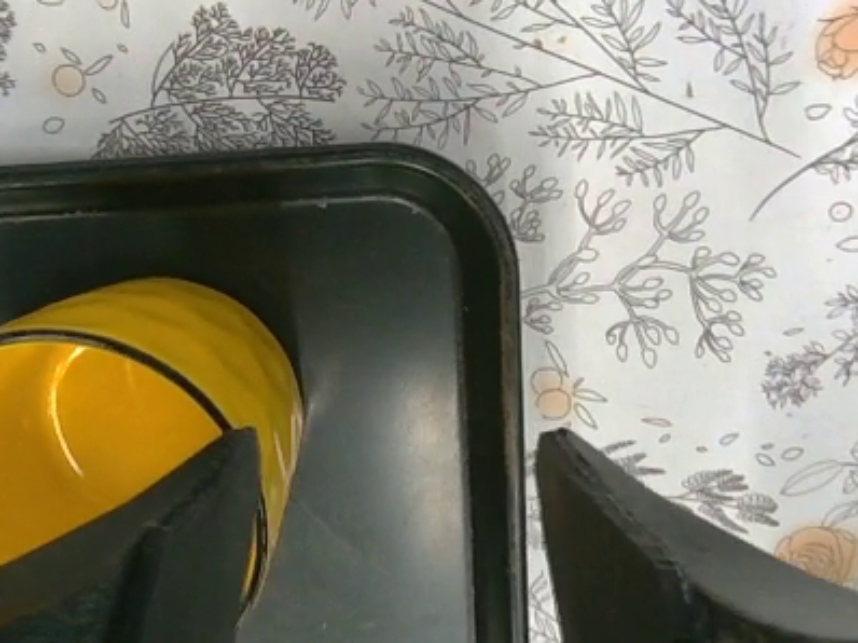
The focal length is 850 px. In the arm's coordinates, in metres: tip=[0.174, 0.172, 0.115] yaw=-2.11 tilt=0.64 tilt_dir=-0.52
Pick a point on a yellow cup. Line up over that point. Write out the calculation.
Yellow cup: pixel (52, 417)
Spot straight below the gripper: (409, 323)
Offset right in the image ≈ -0.109 m
Offset up in the image ≈ -0.027 m
Image right, in the arm's axes = (cos(yaw), sin(yaw)) = (cos(-2.11), sin(-2.11)) = (-0.513, -0.858)
Image up, in the arm's axes = (-sin(yaw), cos(yaw)) = (0.858, -0.513)
Move = offset right × image right + offset up × image up = -0.109 × (-0.513, -0.858) + (-0.027) × (0.858, -0.513) = (0.033, 0.107) m
Goal = tip + move = (0.174, 0.172) + (0.033, 0.107) = (0.207, 0.279) m
Distance to move = √(0.033² + 0.107²) = 0.112 m
Lined up already (within 0.02 m)? 0.112 ≥ 0.02, so no
